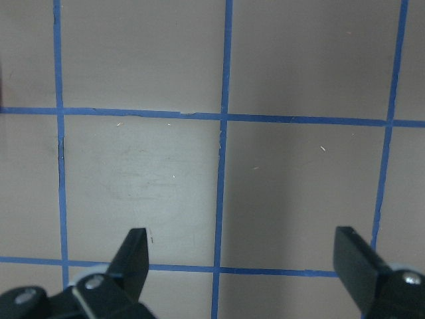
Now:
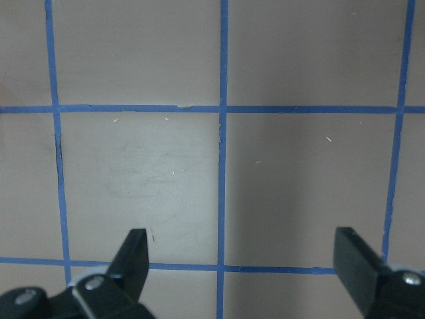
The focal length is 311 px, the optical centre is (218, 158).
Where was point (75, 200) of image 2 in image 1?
[75, 201]
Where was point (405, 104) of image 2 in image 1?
[394, 118]
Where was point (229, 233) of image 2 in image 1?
[226, 236]
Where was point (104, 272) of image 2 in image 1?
on the gripper
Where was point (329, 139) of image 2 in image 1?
[324, 149]
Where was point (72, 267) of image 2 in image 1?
[69, 267]
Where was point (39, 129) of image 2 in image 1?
[42, 130]
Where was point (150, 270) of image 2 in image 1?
[149, 270]
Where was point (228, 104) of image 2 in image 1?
[229, 112]
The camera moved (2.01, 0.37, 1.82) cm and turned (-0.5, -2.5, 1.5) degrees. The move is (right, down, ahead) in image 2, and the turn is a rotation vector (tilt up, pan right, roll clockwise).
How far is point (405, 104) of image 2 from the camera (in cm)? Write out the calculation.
In image 1: (394, 118)
Lens distortion: small
Corrected for the turn = (394, 118) rotated by (0.5, 2.5, -1.5) degrees = (411, 109)
Parallax in x = 411 - 405 = 6 px, too small to triangulate
Depth by eye ≈ 42.0 cm
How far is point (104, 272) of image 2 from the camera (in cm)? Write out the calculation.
In image 1: it moves with the camera, so can't triangulate
Depth by eye ≈ 10.9 cm
